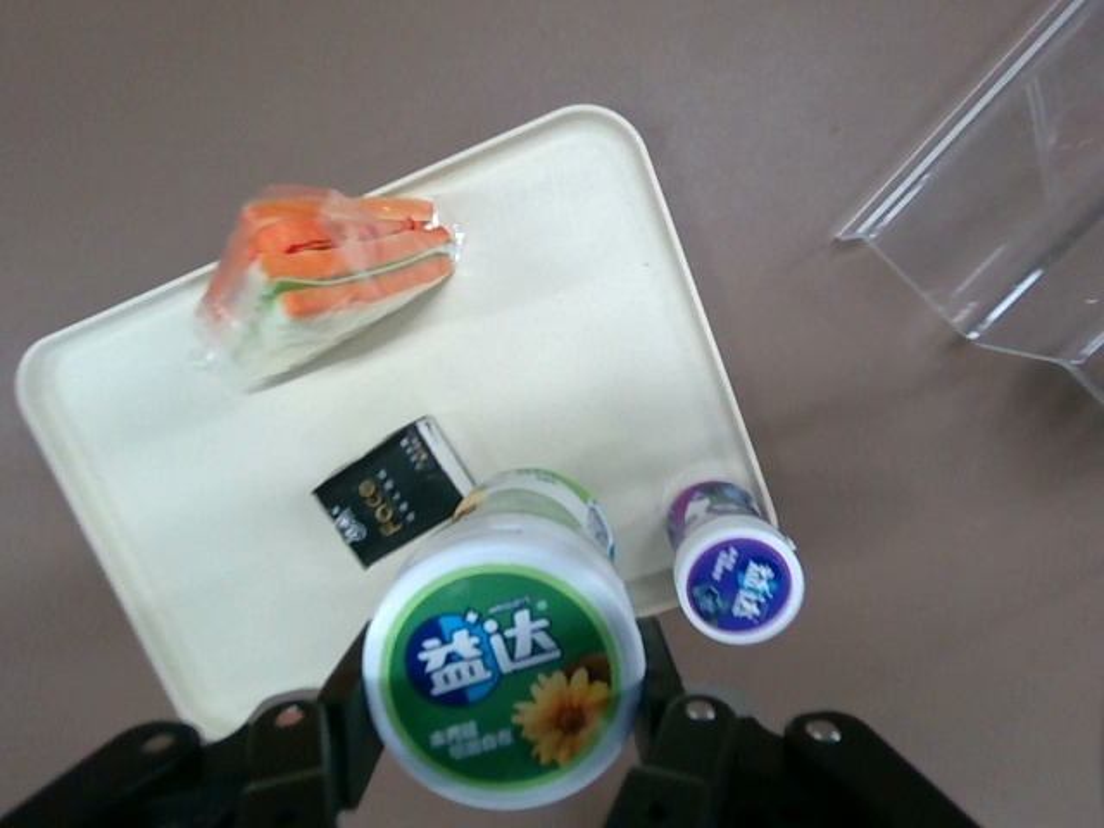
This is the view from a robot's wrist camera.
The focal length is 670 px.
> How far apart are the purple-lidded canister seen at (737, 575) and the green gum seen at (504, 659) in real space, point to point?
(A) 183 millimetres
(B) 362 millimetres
(A) 183 millimetres
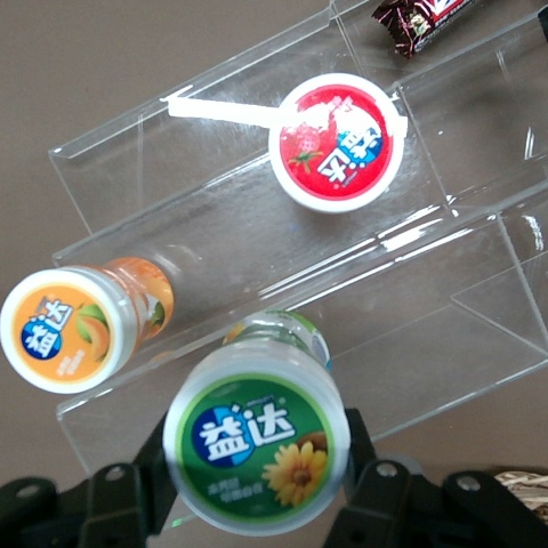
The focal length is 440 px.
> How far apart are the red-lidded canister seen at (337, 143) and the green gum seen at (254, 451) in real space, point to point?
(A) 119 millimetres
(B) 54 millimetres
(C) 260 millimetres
(A) 119 millimetres
